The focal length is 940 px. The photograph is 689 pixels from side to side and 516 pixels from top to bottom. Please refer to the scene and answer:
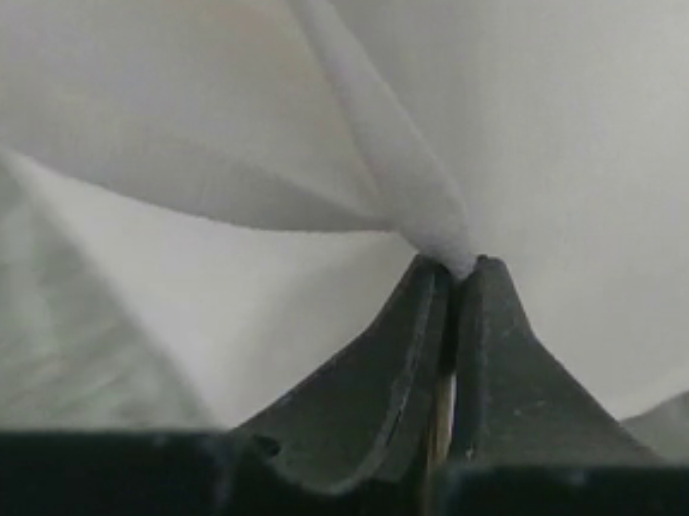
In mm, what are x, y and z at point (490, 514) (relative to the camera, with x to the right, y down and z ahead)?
(5, 9, 33)

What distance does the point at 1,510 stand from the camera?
36 mm

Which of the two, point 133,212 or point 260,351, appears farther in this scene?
point 260,351

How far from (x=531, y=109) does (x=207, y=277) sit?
0.300 ft

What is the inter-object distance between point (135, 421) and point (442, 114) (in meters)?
0.115

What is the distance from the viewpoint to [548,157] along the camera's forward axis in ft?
0.788

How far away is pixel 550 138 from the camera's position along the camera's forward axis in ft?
0.779

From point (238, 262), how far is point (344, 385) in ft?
0.498

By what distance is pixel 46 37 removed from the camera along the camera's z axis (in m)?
0.176

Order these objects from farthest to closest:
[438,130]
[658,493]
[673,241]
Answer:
1. [673,241]
2. [438,130]
3. [658,493]

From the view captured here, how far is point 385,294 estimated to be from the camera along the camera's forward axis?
0.821ft

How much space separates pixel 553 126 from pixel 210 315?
100 mm

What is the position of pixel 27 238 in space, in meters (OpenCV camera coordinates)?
(-0.073, -0.005, 0.236)

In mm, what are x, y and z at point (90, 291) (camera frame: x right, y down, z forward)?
(-61, 7, 244)

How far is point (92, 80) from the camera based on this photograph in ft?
0.596

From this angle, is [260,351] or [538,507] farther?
[260,351]

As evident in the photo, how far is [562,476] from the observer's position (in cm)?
3.4

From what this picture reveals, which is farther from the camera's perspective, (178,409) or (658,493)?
(178,409)

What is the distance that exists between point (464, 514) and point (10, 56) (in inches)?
6.33

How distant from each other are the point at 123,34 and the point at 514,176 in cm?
10.6

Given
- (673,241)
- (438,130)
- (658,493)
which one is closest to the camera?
(658,493)

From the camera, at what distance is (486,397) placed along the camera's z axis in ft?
0.292

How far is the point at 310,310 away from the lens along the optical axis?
25.2 cm
